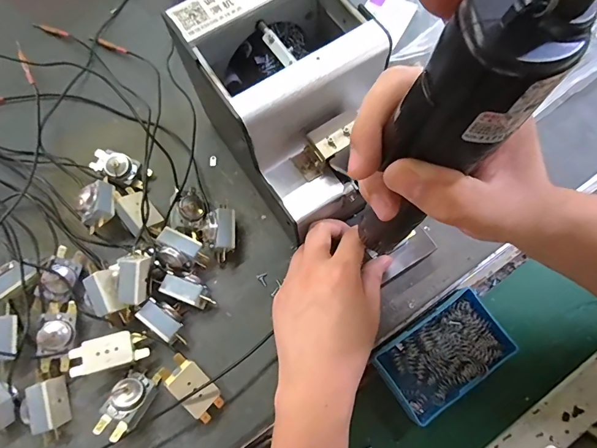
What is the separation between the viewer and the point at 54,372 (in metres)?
0.337

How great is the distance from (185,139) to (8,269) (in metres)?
0.208

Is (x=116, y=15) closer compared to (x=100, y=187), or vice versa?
(x=100, y=187)

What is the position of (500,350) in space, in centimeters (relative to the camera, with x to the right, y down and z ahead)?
(18.5, 11.6, 35.3)

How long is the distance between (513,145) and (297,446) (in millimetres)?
220

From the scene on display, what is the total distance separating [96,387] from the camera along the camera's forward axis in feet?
1.133

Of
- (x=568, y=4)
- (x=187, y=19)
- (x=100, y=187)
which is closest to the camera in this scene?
(x=568, y=4)

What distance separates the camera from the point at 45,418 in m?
0.312

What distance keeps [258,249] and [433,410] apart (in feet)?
0.706

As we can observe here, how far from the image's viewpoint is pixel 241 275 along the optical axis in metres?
0.373

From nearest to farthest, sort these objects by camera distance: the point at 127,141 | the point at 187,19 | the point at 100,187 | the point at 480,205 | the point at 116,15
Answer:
the point at 480,205, the point at 187,19, the point at 100,187, the point at 127,141, the point at 116,15

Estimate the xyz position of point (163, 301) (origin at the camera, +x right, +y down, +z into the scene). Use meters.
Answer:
(-0.120, 0.068, 0.342)

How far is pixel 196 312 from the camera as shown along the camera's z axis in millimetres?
360

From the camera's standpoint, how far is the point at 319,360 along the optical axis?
10.31 inches

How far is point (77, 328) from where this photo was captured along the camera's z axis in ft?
1.162

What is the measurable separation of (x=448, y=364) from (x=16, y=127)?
530mm

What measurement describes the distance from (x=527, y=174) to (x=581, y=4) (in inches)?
3.42

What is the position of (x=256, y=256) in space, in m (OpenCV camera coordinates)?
(-0.041, 0.032, 0.379)

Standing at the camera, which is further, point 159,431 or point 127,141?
point 127,141

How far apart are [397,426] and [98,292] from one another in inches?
11.56

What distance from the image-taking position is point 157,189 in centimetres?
40.7

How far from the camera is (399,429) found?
0.353m

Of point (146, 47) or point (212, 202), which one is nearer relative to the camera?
point (212, 202)
